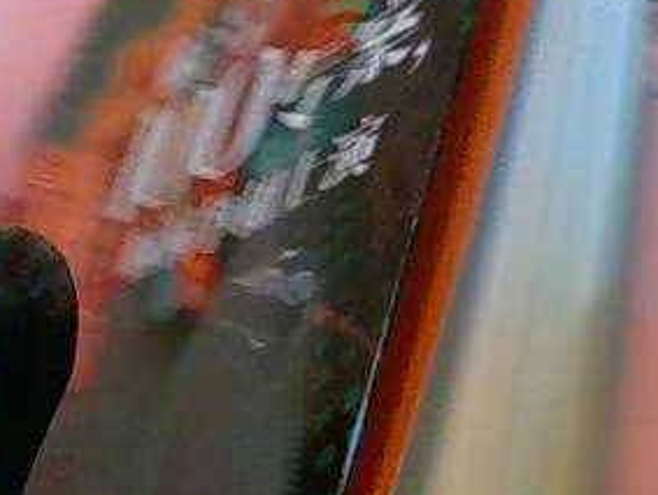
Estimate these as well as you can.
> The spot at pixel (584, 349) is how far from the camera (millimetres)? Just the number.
114
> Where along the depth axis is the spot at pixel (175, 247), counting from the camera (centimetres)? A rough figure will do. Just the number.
14
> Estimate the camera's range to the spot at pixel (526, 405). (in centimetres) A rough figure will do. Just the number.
11
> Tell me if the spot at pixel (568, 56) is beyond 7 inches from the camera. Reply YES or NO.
NO
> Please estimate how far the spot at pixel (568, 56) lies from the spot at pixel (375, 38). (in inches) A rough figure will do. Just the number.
1
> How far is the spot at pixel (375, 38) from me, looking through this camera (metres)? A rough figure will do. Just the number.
0.13
